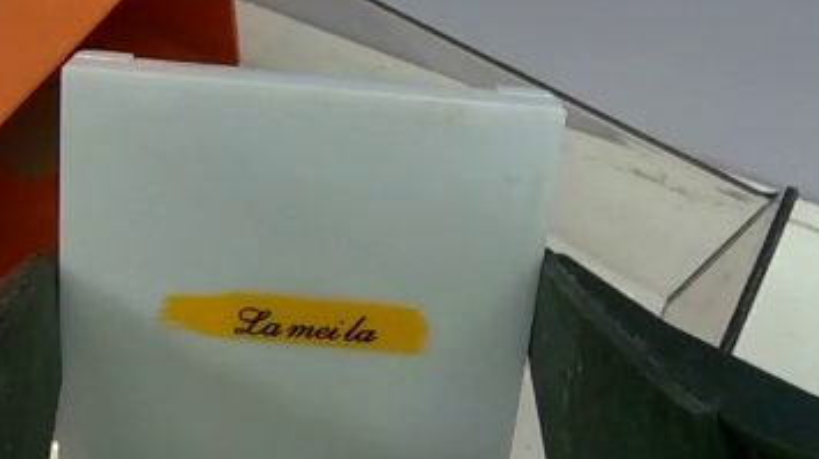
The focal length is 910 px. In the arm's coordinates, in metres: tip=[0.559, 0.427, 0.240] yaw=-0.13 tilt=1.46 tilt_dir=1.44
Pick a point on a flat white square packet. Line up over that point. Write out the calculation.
Flat white square packet: at (307, 324)
Going straight down, the gripper lands at: (294, 275)
Error right in the picture ≈ 0.002 m
Error up in the picture ≈ -0.011 m
Picture right, in the arm's axes = (cos(yaw), sin(yaw)) = (cos(-0.13), sin(-0.13)) = (0.992, -0.130)
Picture up, in the arm's axes = (-sin(yaw), cos(yaw)) = (0.130, 0.992)
Move = error right * picture right + error up * picture up = 0.002 * (0.992, -0.130) + (-0.011) * (0.130, 0.992) = (0.001, -0.011) m
Goal = tip + move = (0.559, 0.427) + (0.001, -0.011) = (0.560, 0.416) m
Length of the move = sqrt(0.001^2 + (-0.011)^2) = 0.011 m
Already lined up (within 0.02 m)? 0.011 < 0.02, so yes
